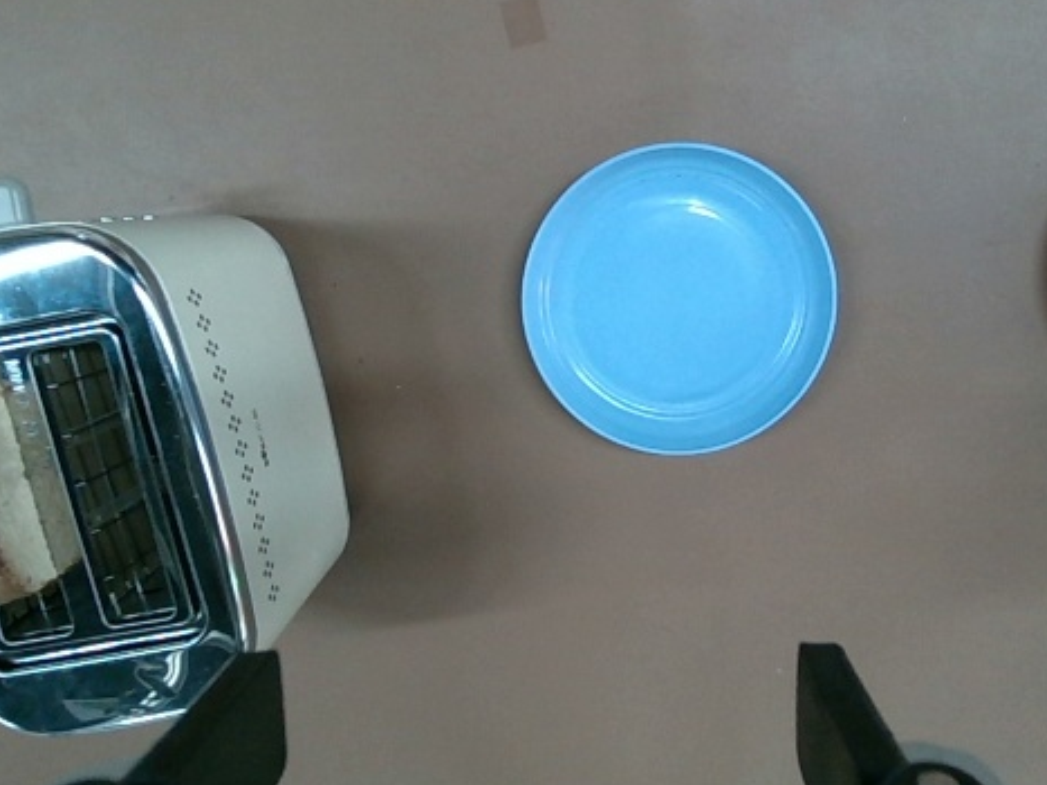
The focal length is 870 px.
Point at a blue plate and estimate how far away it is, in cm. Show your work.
Position in the image: (680, 281)
Edges: (523, 299), (835, 299)
Apparent size = 835 - 523 = 312 px
True size ≈ 19.9 cm
Depth = focal length · true size / apparent size = 870 · 19.9 / 312 = 55.5 cm
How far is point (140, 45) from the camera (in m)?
0.55
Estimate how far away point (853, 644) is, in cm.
61.5
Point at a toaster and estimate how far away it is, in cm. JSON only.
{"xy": [149, 339], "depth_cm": 39.8}
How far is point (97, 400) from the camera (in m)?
0.41
